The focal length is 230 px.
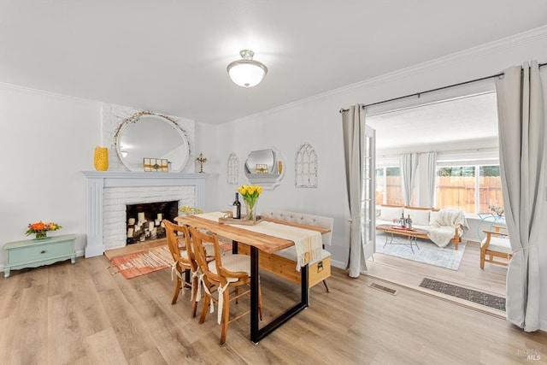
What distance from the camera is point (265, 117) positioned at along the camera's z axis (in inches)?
173

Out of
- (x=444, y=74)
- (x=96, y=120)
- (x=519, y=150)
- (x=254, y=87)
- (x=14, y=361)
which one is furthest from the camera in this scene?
(x=96, y=120)

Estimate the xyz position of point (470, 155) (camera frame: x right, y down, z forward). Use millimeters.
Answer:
(4701, -653, 5527)

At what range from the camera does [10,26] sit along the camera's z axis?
1.90 meters

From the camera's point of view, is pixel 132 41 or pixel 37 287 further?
pixel 37 287

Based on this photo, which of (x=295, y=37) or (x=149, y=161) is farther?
(x=149, y=161)

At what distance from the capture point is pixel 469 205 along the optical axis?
18.6 feet

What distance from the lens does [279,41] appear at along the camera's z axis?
2.12 metres

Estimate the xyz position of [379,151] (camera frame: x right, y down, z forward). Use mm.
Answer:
(3254, -949, 7141)

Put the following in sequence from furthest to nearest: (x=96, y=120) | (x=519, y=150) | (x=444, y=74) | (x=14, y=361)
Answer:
(x=96, y=120) > (x=444, y=74) > (x=519, y=150) > (x=14, y=361)

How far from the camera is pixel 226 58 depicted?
2420 mm

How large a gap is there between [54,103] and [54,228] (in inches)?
74.0

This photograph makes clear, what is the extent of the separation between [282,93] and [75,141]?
11.1 ft

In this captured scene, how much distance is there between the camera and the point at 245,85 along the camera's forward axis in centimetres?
229

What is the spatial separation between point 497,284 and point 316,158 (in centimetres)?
280

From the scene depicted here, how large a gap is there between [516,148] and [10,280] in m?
5.68

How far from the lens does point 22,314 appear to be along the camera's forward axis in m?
2.19

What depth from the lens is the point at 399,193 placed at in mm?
6949

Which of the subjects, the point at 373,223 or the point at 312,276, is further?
the point at 373,223

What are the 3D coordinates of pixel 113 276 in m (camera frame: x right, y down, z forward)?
(-2.08, 1.22, 3.01)

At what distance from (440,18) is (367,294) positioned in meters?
2.68

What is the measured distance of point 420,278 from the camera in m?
3.09

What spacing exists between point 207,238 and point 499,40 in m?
3.11
